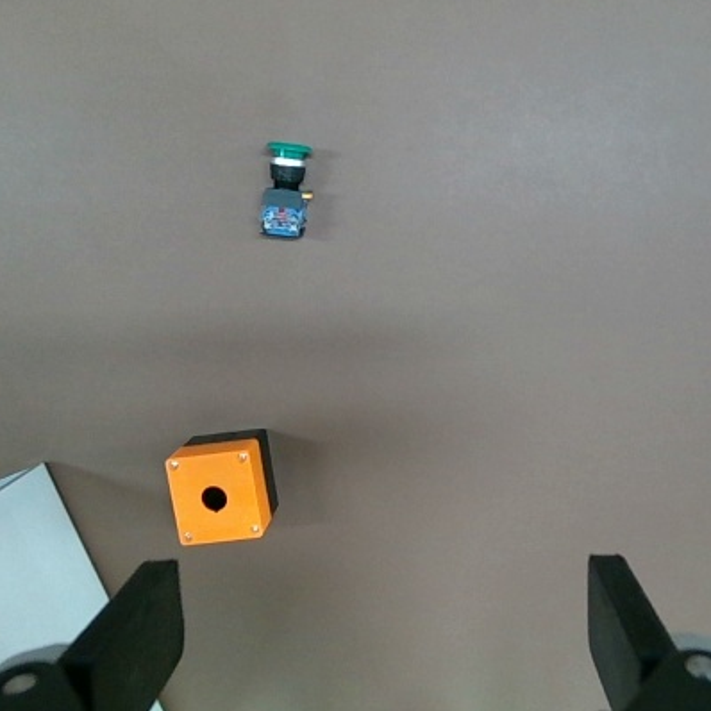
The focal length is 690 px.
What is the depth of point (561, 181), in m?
0.603
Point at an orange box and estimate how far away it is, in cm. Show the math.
Pixel: (222, 485)
Edges: (170, 493), (273, 482)
Span in the image = √((273 − 170)² + (493 − 482)²) = 104 px
Real span ≈ 8.7 cm
Distance = focal length × real span ÷ span in the image = 690 × 8.7 ÷ 104 = 57.7 cm
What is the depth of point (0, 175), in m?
0.604
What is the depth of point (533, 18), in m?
0.582
